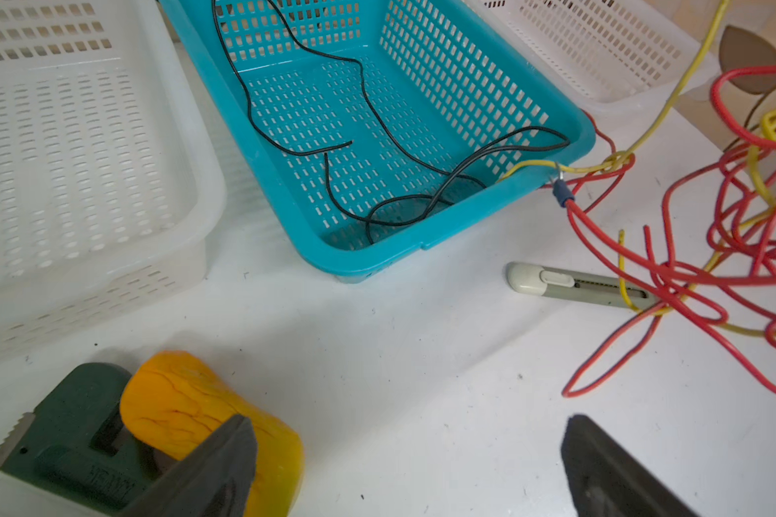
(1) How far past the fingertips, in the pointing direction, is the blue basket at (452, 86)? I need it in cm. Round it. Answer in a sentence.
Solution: The axial distance from the jaws to the blue basket at (452, 86) is 34 cm.
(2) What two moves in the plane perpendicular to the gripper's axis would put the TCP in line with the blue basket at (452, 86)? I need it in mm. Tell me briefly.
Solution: You'd move 52 mm to the right and 70 mm up.
